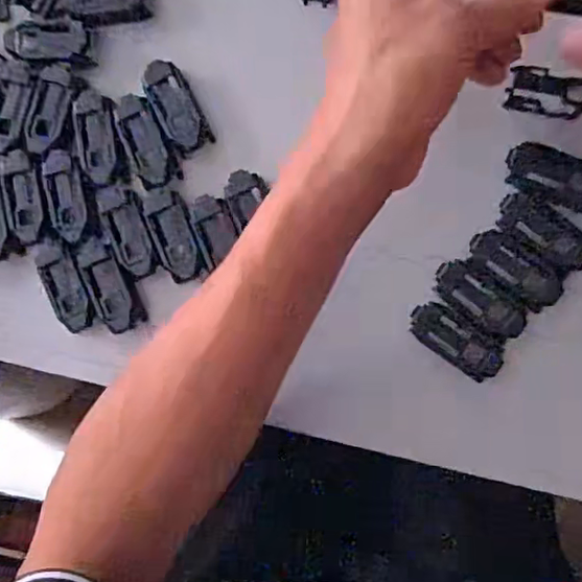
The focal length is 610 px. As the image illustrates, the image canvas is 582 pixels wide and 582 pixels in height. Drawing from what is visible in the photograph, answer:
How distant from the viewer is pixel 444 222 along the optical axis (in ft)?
1.080

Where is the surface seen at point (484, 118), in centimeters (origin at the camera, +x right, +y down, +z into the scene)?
(9.9, -8.8, 31.7)

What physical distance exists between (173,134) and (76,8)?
0.287ft

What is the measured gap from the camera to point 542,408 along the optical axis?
313mm

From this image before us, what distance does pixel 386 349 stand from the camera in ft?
1.090

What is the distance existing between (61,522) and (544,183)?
27.4 centimetres

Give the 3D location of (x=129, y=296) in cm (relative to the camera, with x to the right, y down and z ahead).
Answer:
(-8.6, 0.3, 33.5)

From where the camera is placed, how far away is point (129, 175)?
34.0 cm

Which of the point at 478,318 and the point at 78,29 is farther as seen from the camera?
the point at 78,29

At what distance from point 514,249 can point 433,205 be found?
50 millimetres

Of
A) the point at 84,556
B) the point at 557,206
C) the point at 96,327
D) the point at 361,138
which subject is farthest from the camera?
the point at 96,327

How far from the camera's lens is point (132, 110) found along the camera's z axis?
0.341m

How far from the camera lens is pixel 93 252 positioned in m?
0.340

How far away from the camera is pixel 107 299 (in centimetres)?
33.6

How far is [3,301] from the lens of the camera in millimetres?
357

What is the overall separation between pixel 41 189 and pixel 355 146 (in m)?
0.198

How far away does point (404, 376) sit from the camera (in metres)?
0.330

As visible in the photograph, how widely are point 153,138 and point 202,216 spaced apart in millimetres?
49

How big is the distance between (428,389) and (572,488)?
0.089 metres

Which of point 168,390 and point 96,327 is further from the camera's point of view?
point 96,327

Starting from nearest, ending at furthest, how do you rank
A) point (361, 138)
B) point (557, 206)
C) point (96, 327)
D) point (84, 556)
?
point (361, 138) → point (84, 556) → point (557, 206) → point (96, 327)

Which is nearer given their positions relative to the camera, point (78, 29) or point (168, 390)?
point (168, 390)

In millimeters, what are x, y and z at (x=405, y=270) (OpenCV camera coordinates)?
(63, -11, 333)
